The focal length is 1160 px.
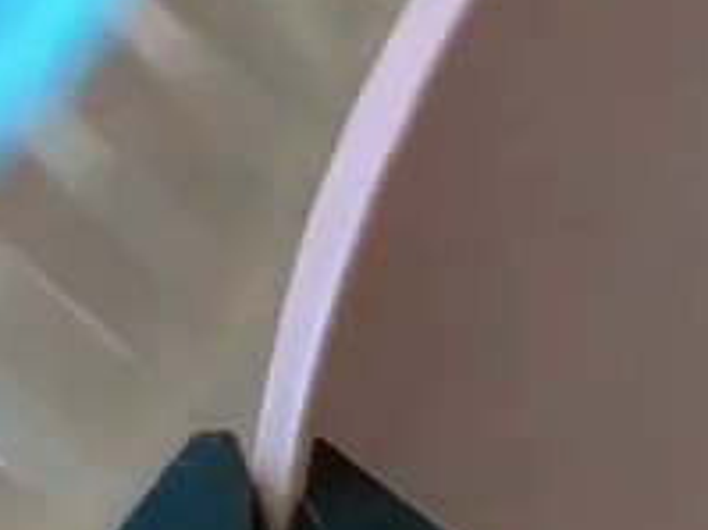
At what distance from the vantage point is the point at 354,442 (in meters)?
0.107

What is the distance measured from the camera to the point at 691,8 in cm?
11.3

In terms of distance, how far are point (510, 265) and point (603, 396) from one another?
0.065ft

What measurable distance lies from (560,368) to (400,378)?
0.019 meters

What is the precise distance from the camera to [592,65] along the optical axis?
4.32 inches

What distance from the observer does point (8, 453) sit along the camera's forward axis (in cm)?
17.3

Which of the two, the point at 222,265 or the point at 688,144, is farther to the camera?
the point at 222,265

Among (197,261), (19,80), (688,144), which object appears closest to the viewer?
(688,144)

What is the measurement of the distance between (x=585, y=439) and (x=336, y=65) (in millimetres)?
104

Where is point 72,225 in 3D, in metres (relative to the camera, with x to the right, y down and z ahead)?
(-0.046, -0.006, 0.185)

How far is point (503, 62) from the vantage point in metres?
0.105

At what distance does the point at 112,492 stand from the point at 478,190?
9.5cm

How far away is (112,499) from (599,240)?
3.74 inches

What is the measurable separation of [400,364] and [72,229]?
0.092 metres

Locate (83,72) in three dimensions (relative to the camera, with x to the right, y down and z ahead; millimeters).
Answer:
(-46, -33, 191)

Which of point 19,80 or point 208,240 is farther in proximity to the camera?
point 208,240

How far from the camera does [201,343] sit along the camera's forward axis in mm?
188

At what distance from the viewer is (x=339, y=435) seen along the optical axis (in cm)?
10.6

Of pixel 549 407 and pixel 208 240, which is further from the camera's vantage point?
pixel 208 240

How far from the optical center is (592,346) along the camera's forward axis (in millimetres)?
120

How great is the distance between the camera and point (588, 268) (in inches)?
4.61

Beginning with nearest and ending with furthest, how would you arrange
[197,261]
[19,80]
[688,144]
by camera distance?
[688,144]
[19,80]
[197,261]

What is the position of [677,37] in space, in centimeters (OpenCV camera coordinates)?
(2.9, -2.1, 11.3)
